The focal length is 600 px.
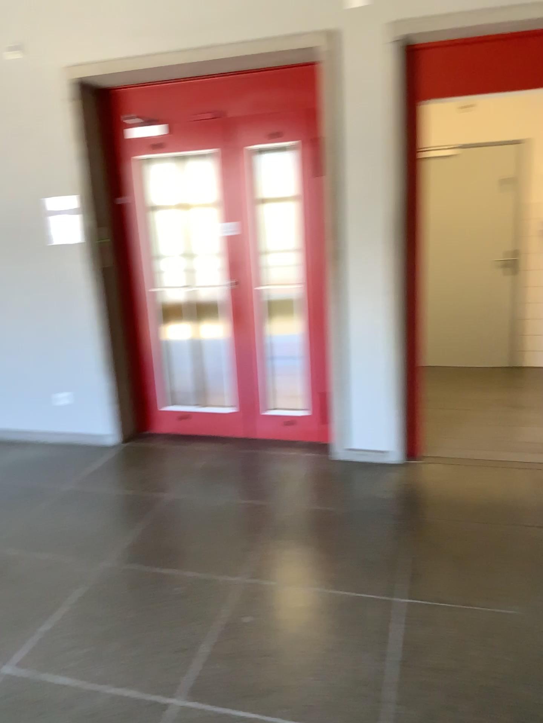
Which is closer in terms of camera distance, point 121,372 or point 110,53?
point 110,53

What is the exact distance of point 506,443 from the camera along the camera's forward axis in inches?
153

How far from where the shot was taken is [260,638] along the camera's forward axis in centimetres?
222

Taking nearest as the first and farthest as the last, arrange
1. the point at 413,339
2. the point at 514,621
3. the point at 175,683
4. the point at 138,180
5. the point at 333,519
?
1. the point at 175,683
2. the point at 514,621
3. the point at 333,519
4. the point at 413,339
5. the point at 138,180

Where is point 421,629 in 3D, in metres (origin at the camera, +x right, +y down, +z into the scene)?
(0.56, 1.02, 2.22)

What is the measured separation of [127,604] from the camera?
96.7 inches

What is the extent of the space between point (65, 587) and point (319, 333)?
6.96 feet

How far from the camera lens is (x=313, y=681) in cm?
202

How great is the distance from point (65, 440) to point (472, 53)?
361 centimetres

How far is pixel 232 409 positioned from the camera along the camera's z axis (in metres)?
4.26

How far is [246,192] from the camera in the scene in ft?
12.6

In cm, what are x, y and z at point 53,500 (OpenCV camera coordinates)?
(-124, 84, 346)

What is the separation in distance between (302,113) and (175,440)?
236cm

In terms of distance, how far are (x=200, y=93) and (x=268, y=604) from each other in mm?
3015

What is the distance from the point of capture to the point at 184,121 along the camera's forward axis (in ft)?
12.7

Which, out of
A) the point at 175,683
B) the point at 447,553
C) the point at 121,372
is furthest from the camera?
the point at 121,372

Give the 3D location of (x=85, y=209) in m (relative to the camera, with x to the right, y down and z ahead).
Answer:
(-1.20, -0.94, 3.91)

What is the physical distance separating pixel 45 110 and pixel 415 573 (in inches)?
137

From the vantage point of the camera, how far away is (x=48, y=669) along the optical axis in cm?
214

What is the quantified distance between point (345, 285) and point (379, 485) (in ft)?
3.86

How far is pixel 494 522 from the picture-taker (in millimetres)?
2939

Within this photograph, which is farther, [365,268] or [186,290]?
[186,290]
